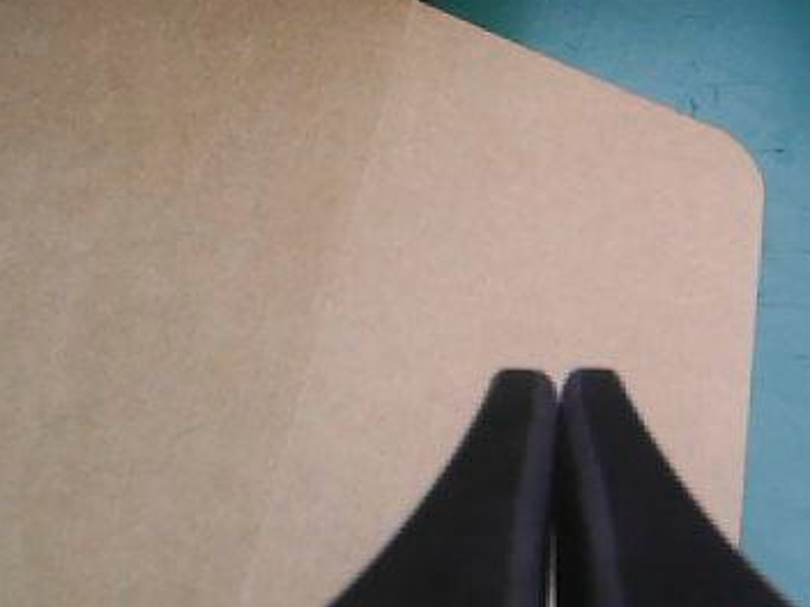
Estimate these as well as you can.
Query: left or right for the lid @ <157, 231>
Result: left
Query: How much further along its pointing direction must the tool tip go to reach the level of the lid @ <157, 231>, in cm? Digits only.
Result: 14.2
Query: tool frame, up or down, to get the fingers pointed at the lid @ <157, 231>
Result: down
